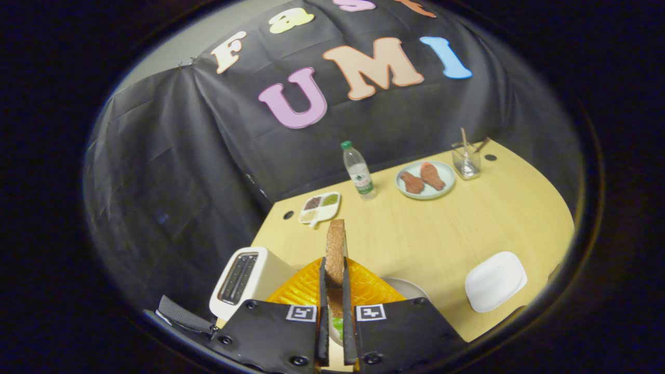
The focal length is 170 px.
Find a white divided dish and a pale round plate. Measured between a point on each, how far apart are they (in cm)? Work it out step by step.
White divided dish: at (322, 212), depth ≈ 60.0 cm
Pale round plate: at (447, 173), depth ≈ 50.8 cm
Offset across the image ≈ 46.8 cm
Depth offset = 60.0 - 50.8 = 9.2 cm
Total distance = sqrt(offset across the image^2 + depth offset^2) = sqrt(46.8^2 + 9.2^2) = 47.7 cm
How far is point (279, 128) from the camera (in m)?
0.76
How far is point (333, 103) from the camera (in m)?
0.66
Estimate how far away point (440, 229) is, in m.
0.37
